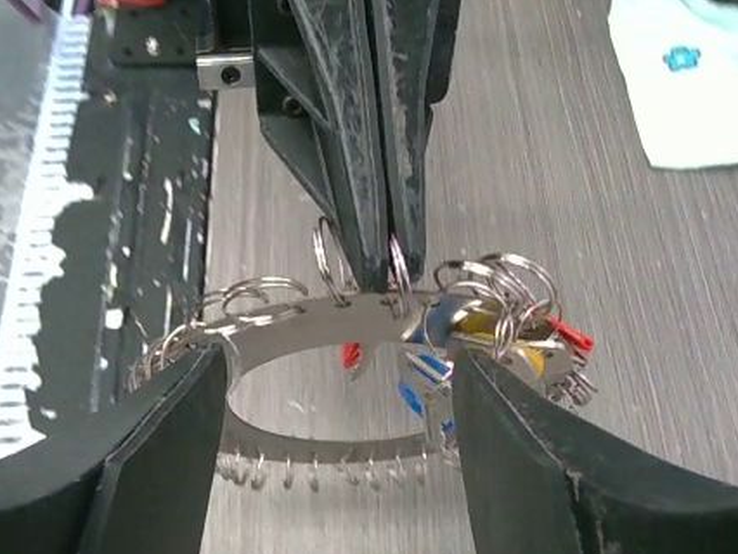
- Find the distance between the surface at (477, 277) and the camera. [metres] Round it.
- 0.17 metres
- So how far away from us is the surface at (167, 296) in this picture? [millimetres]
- 442 millimetres
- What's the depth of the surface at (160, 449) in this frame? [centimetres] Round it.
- 10 centimetres
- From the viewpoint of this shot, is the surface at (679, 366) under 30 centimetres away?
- nope
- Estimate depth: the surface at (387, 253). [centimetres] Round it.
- 16 centimetres
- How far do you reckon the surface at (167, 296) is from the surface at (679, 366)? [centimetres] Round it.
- 33 centimetres
